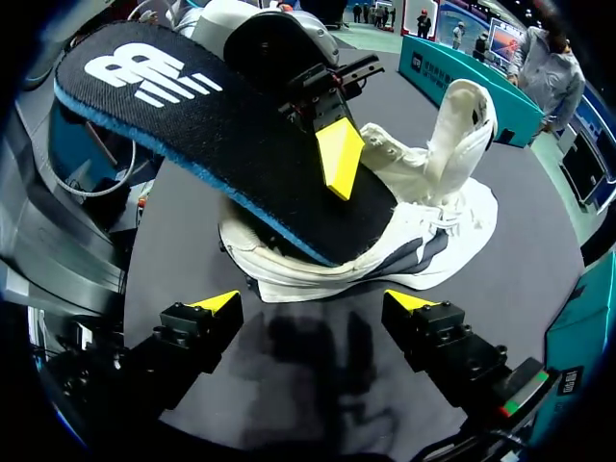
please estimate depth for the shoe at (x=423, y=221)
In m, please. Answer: Somewhere near 0.113 metres.
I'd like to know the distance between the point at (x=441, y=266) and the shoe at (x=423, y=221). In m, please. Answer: Somewhere around 0.076 metres.
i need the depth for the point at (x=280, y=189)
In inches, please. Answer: Looks like 3.4 inches.
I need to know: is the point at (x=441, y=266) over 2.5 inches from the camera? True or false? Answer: True.
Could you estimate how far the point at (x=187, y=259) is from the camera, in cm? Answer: Somewhere near 20.8 centimetres.
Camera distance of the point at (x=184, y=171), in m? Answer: Roughly 0.284 metres from the viewpoint.
